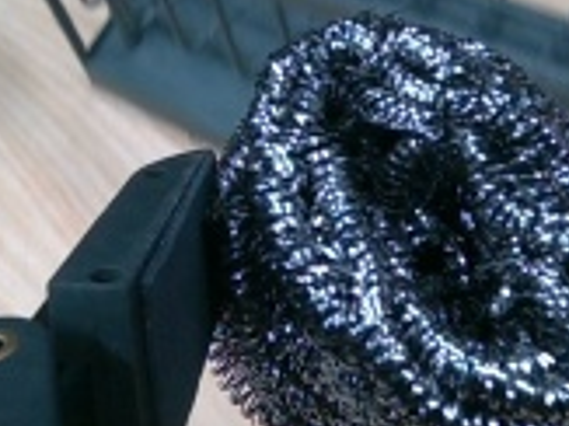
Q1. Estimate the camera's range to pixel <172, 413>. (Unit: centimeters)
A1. 8.0cm

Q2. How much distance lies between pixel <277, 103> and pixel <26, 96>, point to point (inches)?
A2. 11.1in

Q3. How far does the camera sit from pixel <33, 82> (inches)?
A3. 13.8in

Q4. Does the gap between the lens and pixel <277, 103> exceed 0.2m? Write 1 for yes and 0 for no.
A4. 0

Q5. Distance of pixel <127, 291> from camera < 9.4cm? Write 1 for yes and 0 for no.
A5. 1

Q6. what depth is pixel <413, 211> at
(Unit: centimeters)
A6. 8.8cm

